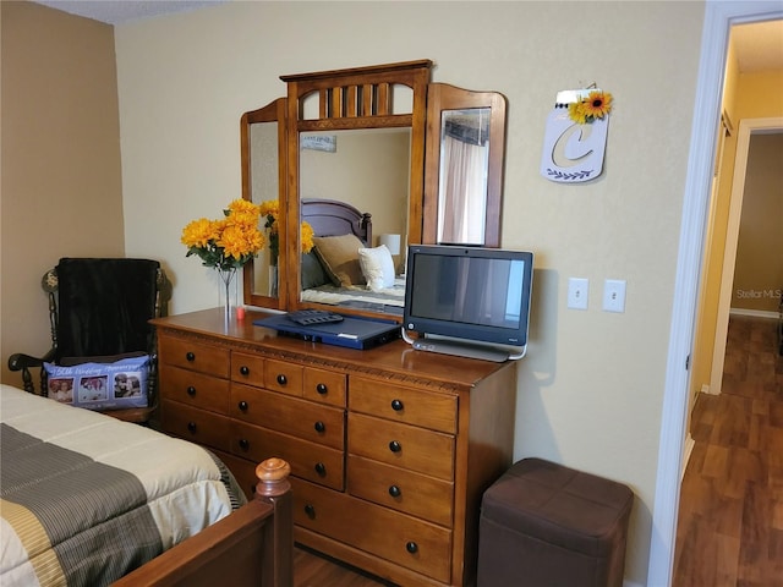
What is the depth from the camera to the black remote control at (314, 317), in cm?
245.3
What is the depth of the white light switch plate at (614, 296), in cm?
202.3
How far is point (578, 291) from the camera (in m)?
2.088
